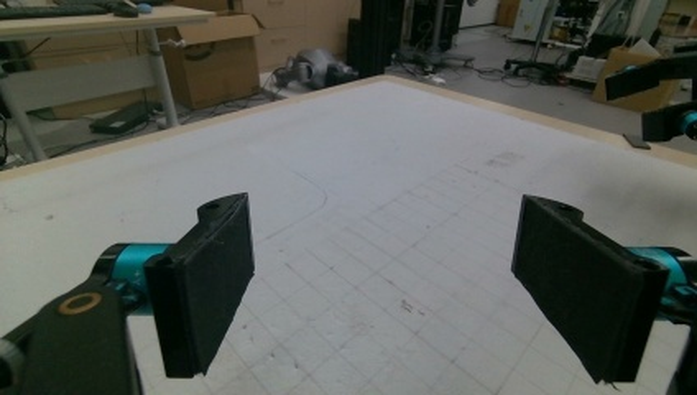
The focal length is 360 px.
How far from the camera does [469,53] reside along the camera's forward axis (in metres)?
3.671

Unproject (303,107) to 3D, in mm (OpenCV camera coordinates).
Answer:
(-64, -128, 518)

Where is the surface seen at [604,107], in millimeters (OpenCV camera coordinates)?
(1802, -619, 2475)

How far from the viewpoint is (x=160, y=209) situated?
292 mm

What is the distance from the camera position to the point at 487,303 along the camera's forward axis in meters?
0.219

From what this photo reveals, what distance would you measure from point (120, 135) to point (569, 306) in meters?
2.263

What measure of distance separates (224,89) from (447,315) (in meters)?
2.399

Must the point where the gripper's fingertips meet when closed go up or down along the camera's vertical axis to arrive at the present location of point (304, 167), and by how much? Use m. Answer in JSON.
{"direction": "up", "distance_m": 0.036}

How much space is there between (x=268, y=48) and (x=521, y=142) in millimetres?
2671

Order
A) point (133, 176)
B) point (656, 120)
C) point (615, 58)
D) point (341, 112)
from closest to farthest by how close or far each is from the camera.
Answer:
point (656, 120) < point (133, 176) < point (341, 112) < point (615, 58)

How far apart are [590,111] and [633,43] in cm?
87.0

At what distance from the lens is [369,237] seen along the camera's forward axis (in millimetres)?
268

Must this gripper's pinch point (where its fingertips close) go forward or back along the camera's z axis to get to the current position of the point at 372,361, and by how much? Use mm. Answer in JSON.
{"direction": "forward", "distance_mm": 71}

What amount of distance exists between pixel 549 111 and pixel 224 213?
2760 millimetres

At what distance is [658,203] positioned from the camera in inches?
12.87

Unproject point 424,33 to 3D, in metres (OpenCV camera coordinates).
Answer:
(0.758, -1.582, 3.458)

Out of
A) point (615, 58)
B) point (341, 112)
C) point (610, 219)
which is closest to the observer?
point (610, 219)

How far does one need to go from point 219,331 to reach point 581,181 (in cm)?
38.8

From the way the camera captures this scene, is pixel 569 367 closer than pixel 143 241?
Yes

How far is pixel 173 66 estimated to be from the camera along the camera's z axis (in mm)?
2149

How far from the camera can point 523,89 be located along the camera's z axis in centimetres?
282.4

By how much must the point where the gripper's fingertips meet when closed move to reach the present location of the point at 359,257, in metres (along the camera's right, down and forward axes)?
(-0.002, 0.036, 0.138)

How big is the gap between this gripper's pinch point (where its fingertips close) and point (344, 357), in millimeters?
106

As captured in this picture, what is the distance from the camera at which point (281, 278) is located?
0.758ft

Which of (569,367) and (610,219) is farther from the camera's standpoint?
(610,219)

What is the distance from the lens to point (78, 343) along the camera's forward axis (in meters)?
0.052

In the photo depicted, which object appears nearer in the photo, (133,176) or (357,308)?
(357,308)
